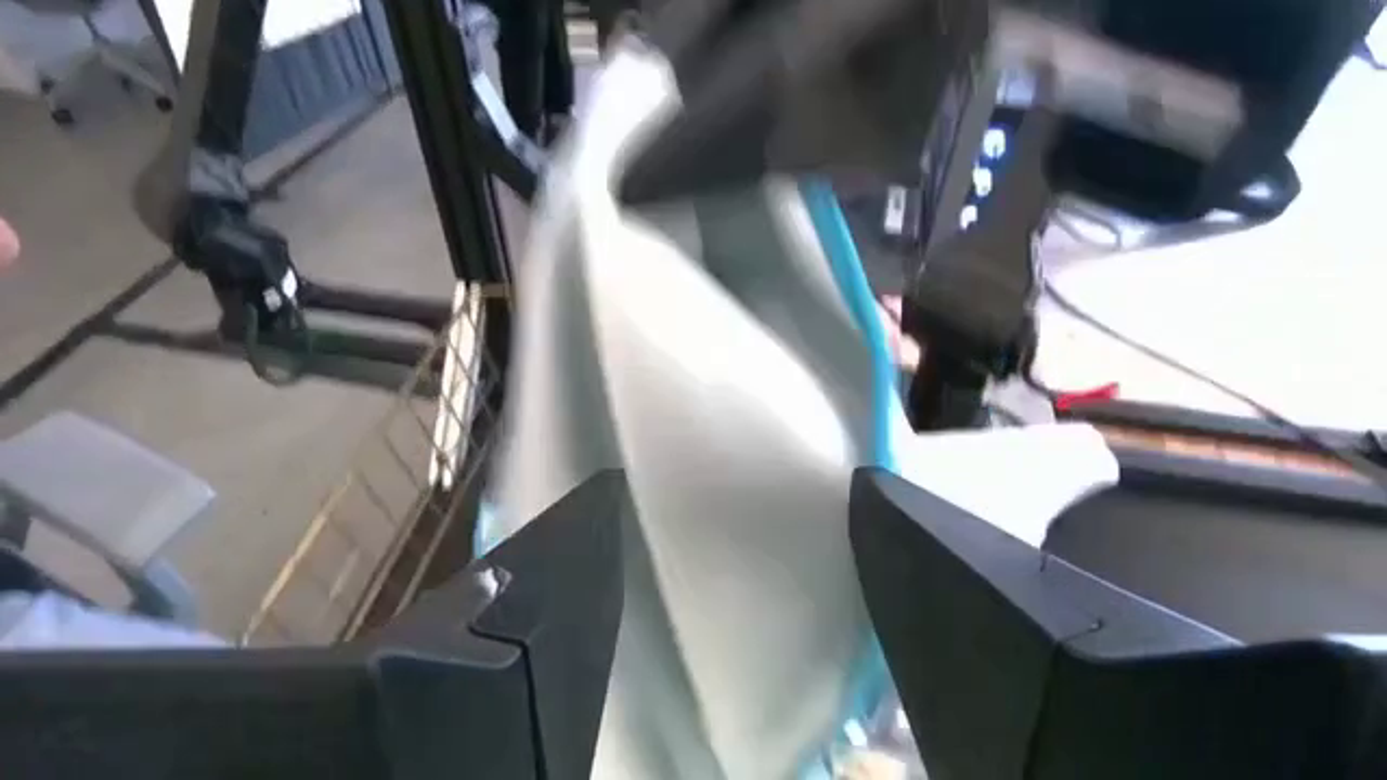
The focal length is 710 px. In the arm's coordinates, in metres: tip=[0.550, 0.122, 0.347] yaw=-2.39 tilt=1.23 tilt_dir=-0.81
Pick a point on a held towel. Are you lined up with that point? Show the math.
Held towel: pixel (716, 412)
Spot straight below the gripper: (753, 562)
Offset right in the image ≈ -0.007 m
Offset up in the image ≈ 0.015 m
Image right, in the arm's axes = (cos(yaw), sin(yaw)) = (cos(-2.39), sin(-2.39)) = (-0.731, -0.683)
Image up, in the arm's axes = (-sin(yaw), cos(yaw)) = (0.683, -0.731)
Move = offset right × image right + offset up × image up = -0.007 × (-0.731, -0.683) + 0.015 × (0.683, -0.731) = (0.015, -0.006) m
New position = tip + move = (0.550, 0.122) + (0.015, -0.006) = (0.565, 0.116) m
Length of the move = √(0.015² + (-0.006)²) = 0.016 m
Lined up (within 0.02 m)? 0.016 < 0.02, so yes
